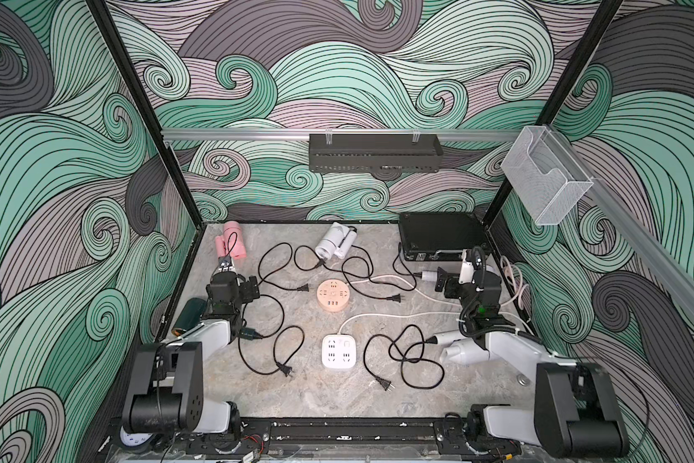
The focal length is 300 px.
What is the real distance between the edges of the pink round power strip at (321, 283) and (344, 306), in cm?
10.7
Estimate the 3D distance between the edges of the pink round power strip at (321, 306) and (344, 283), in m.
0.11
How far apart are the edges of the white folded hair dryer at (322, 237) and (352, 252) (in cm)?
12.2
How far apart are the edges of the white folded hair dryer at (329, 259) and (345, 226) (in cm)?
15.7
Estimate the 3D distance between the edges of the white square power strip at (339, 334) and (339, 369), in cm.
9.6
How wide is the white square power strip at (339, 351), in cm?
10.1
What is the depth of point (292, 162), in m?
1.08
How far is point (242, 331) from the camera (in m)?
0.89
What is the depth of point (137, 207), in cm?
89.0
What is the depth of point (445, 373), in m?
0.84
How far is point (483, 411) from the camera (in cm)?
65.1
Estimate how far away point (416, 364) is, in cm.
86.8
